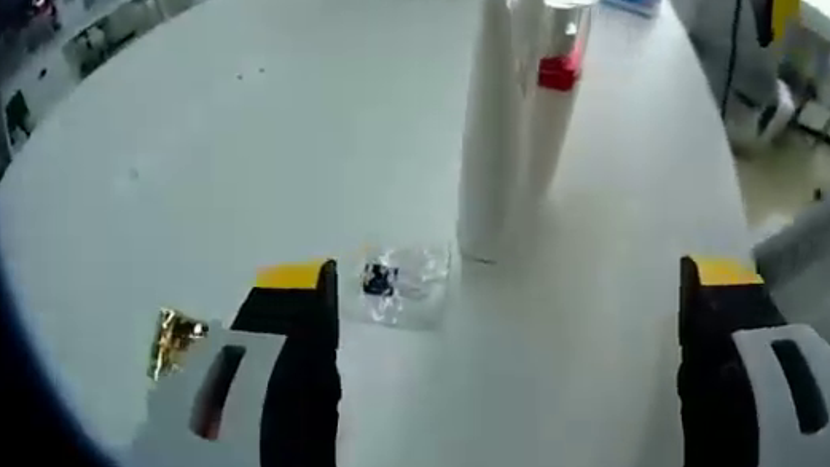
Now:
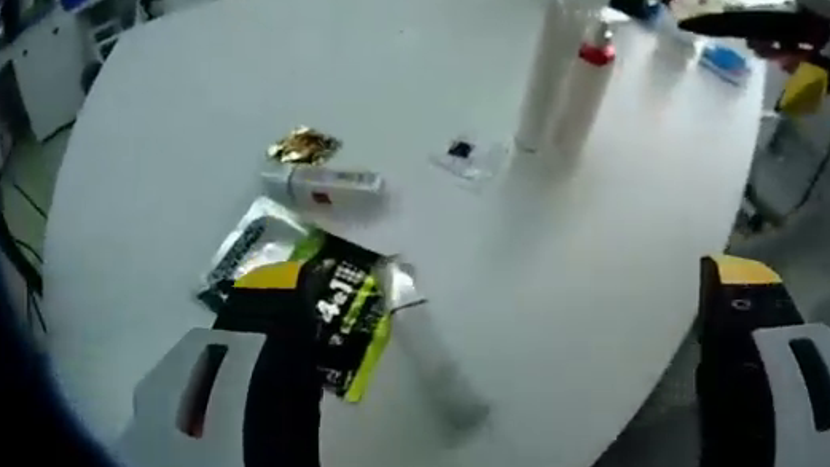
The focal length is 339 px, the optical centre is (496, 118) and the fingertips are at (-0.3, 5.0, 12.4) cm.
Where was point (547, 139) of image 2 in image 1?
[509, 235]
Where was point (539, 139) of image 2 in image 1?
[499, 240]
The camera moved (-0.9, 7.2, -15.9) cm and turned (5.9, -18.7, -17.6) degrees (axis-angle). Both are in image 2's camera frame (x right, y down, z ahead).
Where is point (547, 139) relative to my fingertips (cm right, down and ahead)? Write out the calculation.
In image 1: (509, 235)
Lens distortion: small
Without the rotation = (509, 235) rotated by (-5.9, 18.7, 17.6) degrees = (580, 299)
Shift in y = 299 − 139 = 160 px
Pixels from centre = 299 − 118 = 181 px
Depth = (focal length × move down − pixels from centre × move ahead) ÷ shift = (339 × 7.2 − 181 × (-15.9)) ÷ 160 = (2440.8 − (-2877.9)) ÷ 160 = 5318.7 ÷ 160 = 33.2 cm
Right of the camera = (x − centre x) × depth ÷ focal length = (547 − 496) × 33.2 ÷ 339 = 5.0 cm
Down from the camera = (y − centre y) × depth ÷ focal length = (139 − 118) × 33.2 ÷ 339 = 2.1 cm
Offset = (right, down, depth) − fingertips = (5.0, 2.1, 33.2) − (-0.3, 5.0, 12.4) = (5.3, -2.9, 20.8) cm
Between the fingers? no
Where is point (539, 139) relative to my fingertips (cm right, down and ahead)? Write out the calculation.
In image 1: (499, 240)
Lens distortion: small
Without the rotation = (499, 240) rotated by (-5.9, 18.7, 17.6) degrees = (568, 299)
Shift in y = 299 − 139 = 160 px
Pixels from centre = 299 − 118 = 181 px
Depth = (focal length × move down − pixels from centre × move ahead) ÷ shift = (339 × 7.2 − 181 × (-15.9)) ÷ 160 = (2440.8 − (-2877.9)) ÷ 160 = 5318.7 ÷ 160 = 33.2 cm
Right of the camera = (x − centre x) × depth ÷ focal length = (539 − 496) × 33.2 ÷ 339 = 4.2 cm
Down from the camera = (y − centre y) × depth ÷ focal length = (139 − 118) × 33.2 ÷ 339 = 2.1 cm
Offset = (right, down, depth) − fingertips = (4.2, 2.1, 33.2) − (-0.3, 5.0, 12.4) = (4.5, -2.9, 20.8) cm
Between the fingers? no
